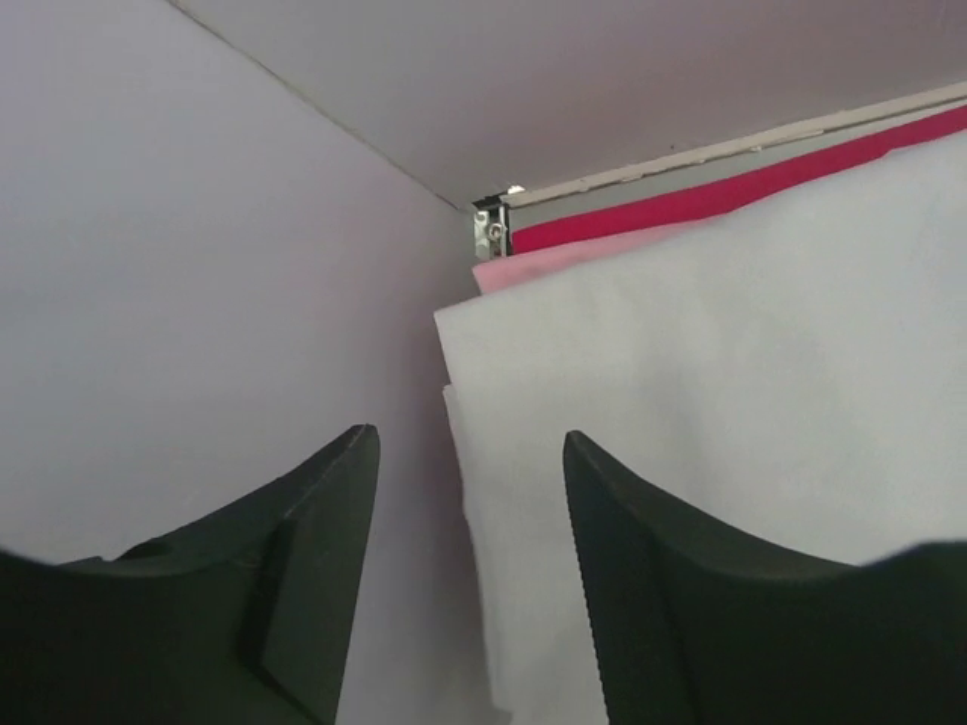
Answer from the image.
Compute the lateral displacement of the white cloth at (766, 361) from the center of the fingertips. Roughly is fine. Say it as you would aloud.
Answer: Ninety-seven millimetres to the right.
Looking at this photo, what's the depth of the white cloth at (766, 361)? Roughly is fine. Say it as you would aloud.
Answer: One hundred ninety-two millimetres.
